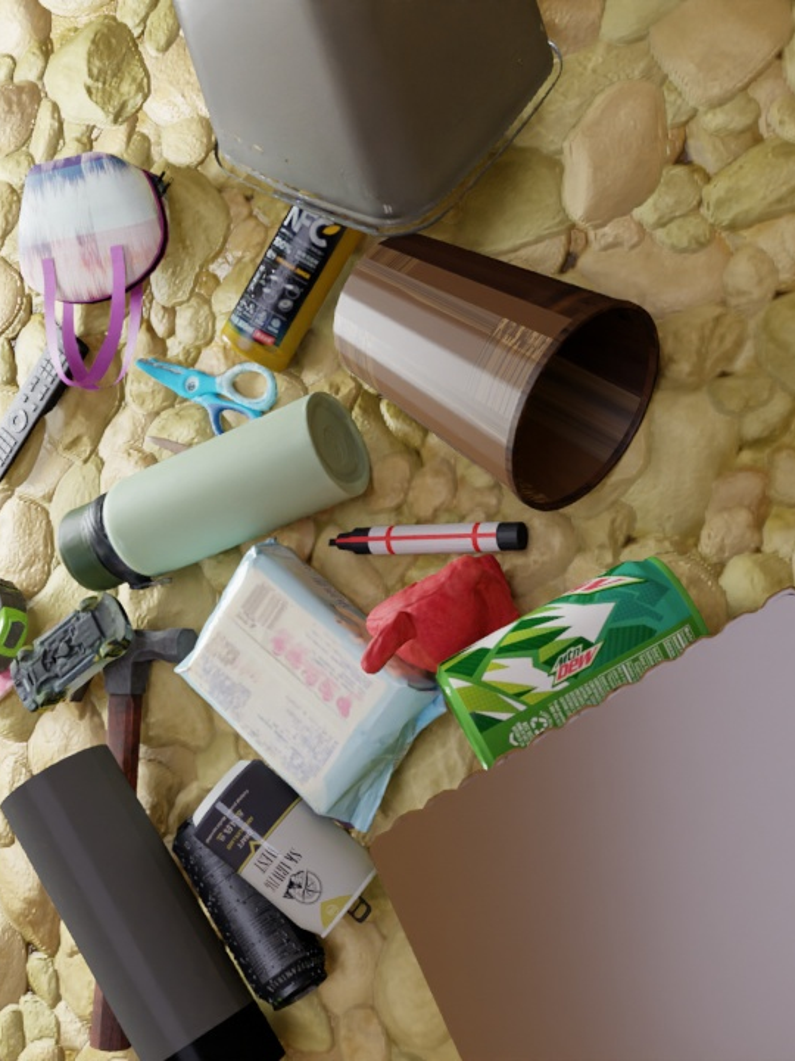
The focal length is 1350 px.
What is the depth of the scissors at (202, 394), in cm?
100.0
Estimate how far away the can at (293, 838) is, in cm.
87.4
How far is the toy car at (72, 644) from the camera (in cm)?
97.9
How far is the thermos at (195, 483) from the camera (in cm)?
94.7
